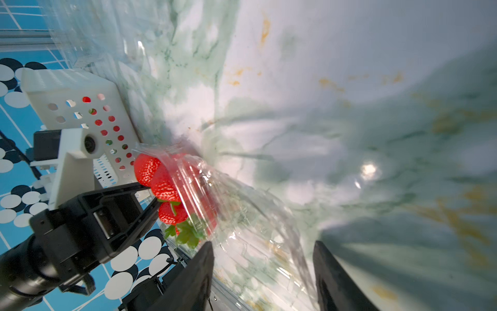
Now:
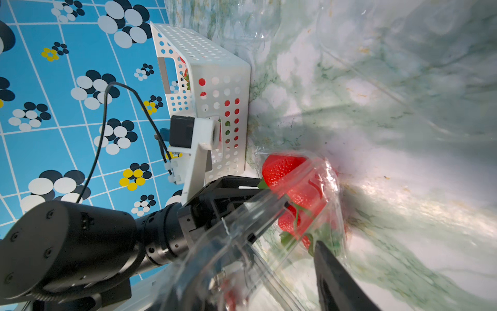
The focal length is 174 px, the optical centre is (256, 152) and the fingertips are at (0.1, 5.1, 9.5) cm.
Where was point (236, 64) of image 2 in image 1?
[94, 85]
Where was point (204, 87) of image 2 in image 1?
[59, 112]
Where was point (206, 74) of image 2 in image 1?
[55, 98]
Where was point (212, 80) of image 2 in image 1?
[67, 104]
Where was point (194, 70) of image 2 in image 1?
[34, 97]
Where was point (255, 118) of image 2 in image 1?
[138, 129]
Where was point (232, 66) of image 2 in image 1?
[88, 87]
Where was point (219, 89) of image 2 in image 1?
[80, 111]
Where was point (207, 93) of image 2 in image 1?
[64, 116]
